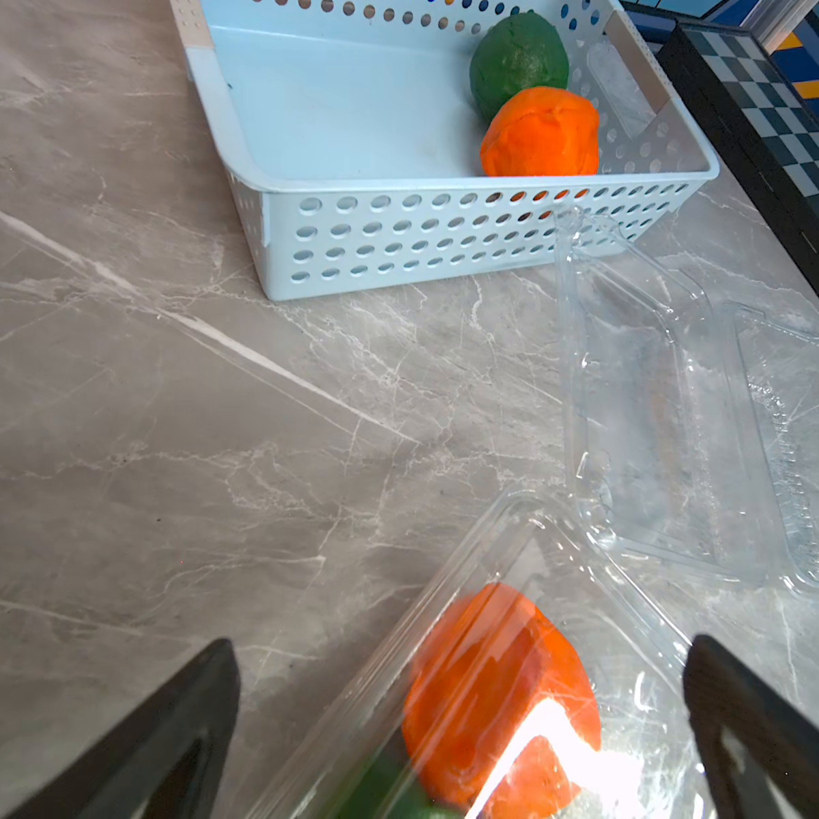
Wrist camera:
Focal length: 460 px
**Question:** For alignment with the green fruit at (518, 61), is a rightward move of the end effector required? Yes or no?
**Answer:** yes

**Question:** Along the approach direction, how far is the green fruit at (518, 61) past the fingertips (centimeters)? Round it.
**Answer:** 32 centimeters forward.

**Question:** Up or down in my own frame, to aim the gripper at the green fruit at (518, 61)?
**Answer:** It's up.

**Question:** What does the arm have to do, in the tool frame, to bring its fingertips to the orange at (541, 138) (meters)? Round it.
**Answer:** It's 0.04 meters to the right, 0.10 meters up and 0.25 meters forward.

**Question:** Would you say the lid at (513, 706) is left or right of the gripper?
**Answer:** It's right for the lid at (513, 706).

